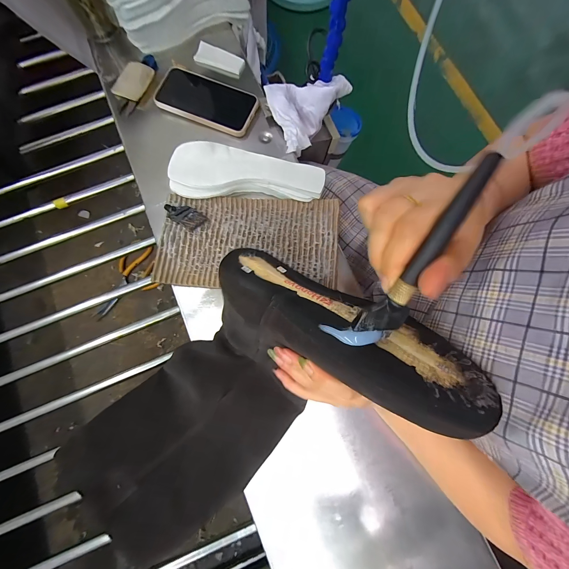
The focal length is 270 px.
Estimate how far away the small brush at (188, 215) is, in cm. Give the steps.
Opposite edges: (164, 204), (204, 224)
Real size across the view ≈ 6.4 cm
Size in pixels = √((204 - 164)² + (224 - 204)²) = 45 px
Distance = focal length × real size / size in pixels = 270 × 6.4 / 45 = 38.4 cm
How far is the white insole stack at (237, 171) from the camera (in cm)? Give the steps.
Opposite edges: (167, 170), (325, 174)
Real size across the view ≈ 23.4 cm
Size in pixels = √((325 - 167)² + (174 - 170)²) = 158 px
Distance = focal length × real size / size in pixels = 270 × 23.4 / 158 = 40.0 cm
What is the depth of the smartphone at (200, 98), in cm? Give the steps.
Opposite edges: (159, 85), (252, 119)
Real size across the view ≈ 16.4 cm
Size in pixels = √((252 - 159)² + (119 - 85)²) = 99 px
Distance = focal length × real size / size in pixels = 270 × 16.4 / 99 = 44.7 cm
